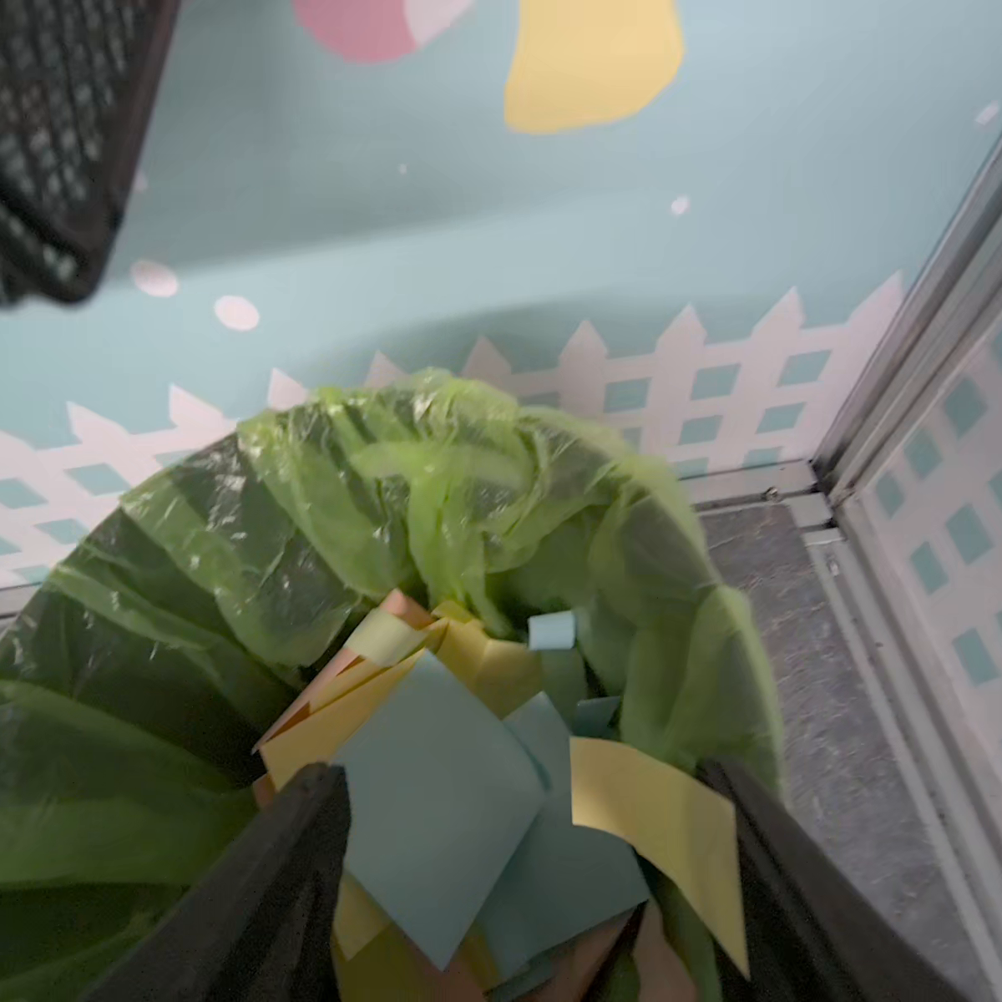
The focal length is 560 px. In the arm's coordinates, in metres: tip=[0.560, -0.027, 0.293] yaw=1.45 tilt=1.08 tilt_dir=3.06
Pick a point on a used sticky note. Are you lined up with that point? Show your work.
Used sticky note: pixel (443, 784)
Spot straight below the gripper: (547, 867)
Gap right in the image ≈ -0.040 m
Gap up in the image ≈ 0.024 m
Image right, in the arm's axes = (cos(yaw), sin(yaw)) = (cos(1.45), sin(1.45)) = (0.121, 0.993)
Image up, in the arm's axes = (-sin(yaw), cos(yaw)) = (-0.993, 0.121)
Move = gap right · image right + gap up · image up = -0.040 · (0.121, 0.993) + 0.024 · (-0.993, 0.121) = (-0.029, -0.037) m
Goal = tip + move = (0.560, -0.027) + (-0.029, -0.037) = (0.531, -0.064) m
Length of the move = √((-0.029)² + (-0.037)²) = 0.047 m
Lined up (within 0.02 m)? 0.047 ≥ 0.02, so no
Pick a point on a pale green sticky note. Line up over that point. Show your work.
Pale green sticky note: pixel (571, 878)
Spot straight below the gripper: (547, 867)
Gap right in the image ≈ 0.008 m
Gap up in the image ≈ -0.003 m
Image right, in the arm's axes = (cos(yaw), sin(yaw)) = (cos(1.45), sin(1.45)) = (0.121, 0.993)
Image up, in the arm's axes = (-sin(yaw), cos(yaw)) = (-0.993, 0.121)
Move = gap right · image right + gap up · image up = 0.008 · (0.121, 0.993) + (-0.003) · (-0.993, 0.121) = (0.004, 0.008) m
Goal = tip + move = (0.560, -0.027) + (0.004, 0.008) = (0.564, -0.019) m
Length of the move = √(0.004² + 0.008²) = 0.009 m
Lined up to begin with (within 0.02 m)? 0.009 < 0.02, so yes
